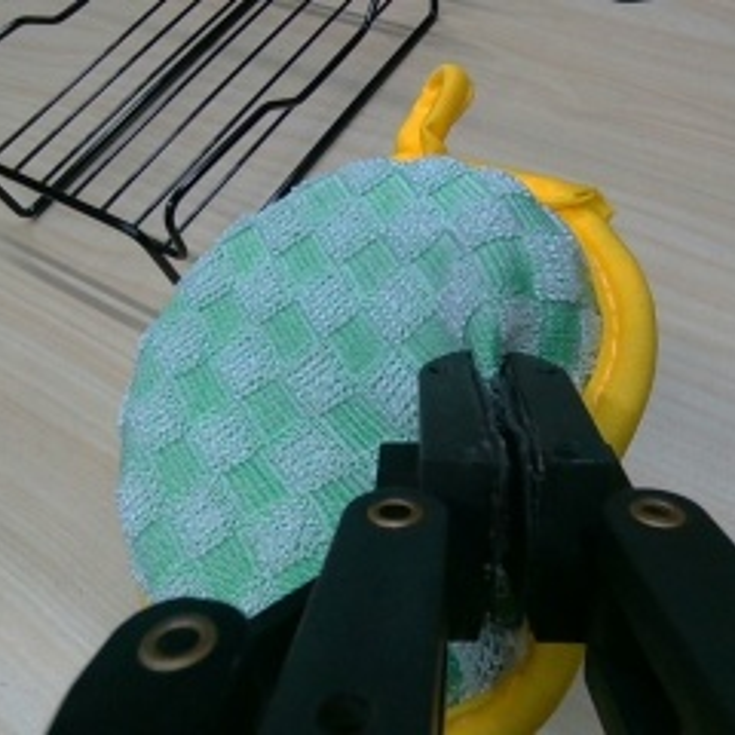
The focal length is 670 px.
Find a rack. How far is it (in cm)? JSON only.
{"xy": [200, 93], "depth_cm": 33.5}
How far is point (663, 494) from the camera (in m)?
0.075
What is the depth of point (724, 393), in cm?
22.1
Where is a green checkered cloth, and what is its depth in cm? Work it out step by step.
Position in the image: (408, 264)
Opposite edges: (119, 511), (540, 209)
Size in pixels = √((540 - 119)² + (511 - 209)²) = 518 px
Real size ≈ 10.2 cm
Depth = focal length × real size / size in pixels = 670 × 10.2 / 518 = 13.2 cm
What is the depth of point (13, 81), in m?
0.363
